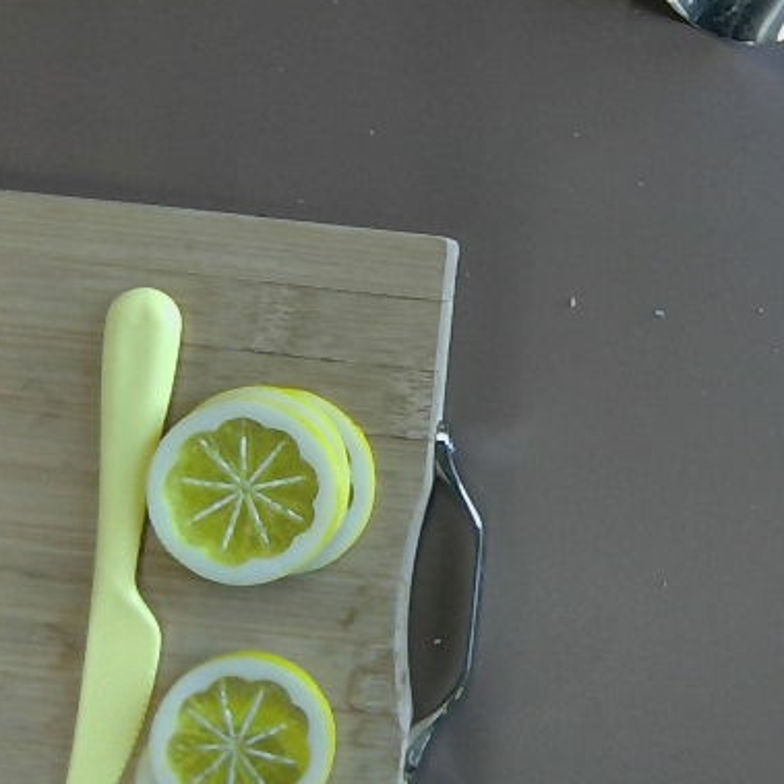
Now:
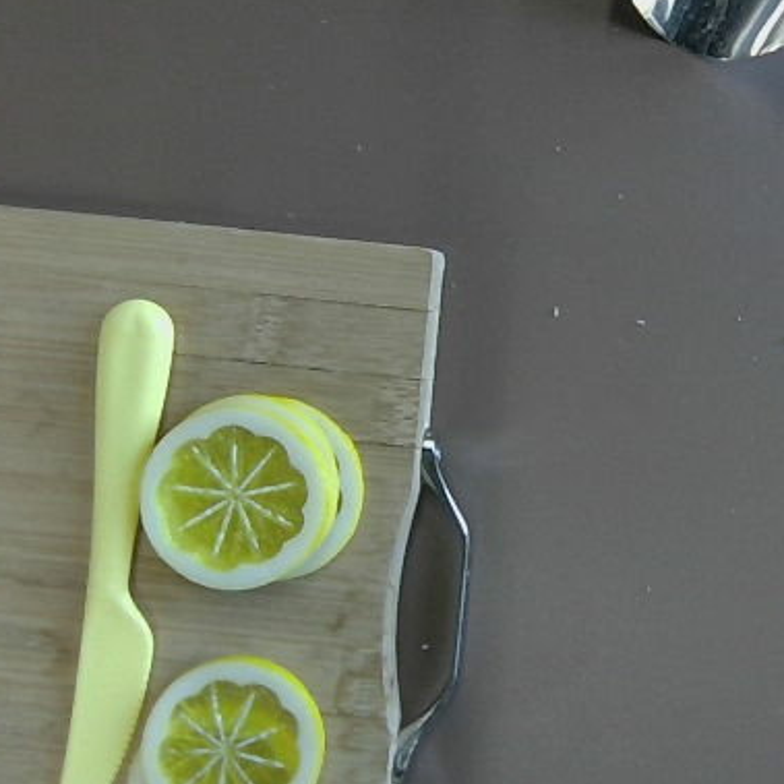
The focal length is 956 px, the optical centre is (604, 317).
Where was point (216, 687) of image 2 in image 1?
[225, 683]
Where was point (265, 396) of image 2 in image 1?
[275, 387]
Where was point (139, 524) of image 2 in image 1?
[146, 517]
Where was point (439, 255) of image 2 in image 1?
[453, 243]
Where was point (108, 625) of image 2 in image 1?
[115, 619]
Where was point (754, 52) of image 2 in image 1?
[781, 36]
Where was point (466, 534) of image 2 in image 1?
[480, 529]
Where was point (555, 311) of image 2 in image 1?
[572, 302]
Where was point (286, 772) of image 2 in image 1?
[296, 768]
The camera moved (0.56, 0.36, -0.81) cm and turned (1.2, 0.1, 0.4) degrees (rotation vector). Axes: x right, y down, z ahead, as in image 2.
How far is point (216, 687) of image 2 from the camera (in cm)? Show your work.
Match in image 1: (225, 683)
Lens distortion: small
Without the rotation = (225, 683) rotated by (-1.2, -0.1, -0.4) degrees = (223, 709)
Shift in y = 709 - 687 = 22 px
Pixels from centre = 709 - 317 = 392 px
Depth = (focal length · move down - pixels from centre · move ahead) / shift = (956 · 0.36 - 392 · (-0.81)) / 22 = (344.16 - (-317.52)) / 22 = 661.68 / 22 = 30.1 cm
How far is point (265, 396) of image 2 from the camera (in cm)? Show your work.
Match in image 1: (275, 387)
Lens distortion: small
Without the rotation = (275, 387) rotated by (-1.2, -0.1, -0.4) degrees = (273, 410)
Shift in y = 410 - 396 = 14 px
Pixels from centre = 410 - 317 = 93 px
Depth = (focal length · move down - pixels from centre · move ahead) / shift = (956 · 0.36 - 93 · (-0.81)) / 14 = (344.16 - (-75.33)) / 14 = 419.49 / 14 = 30.0 cm
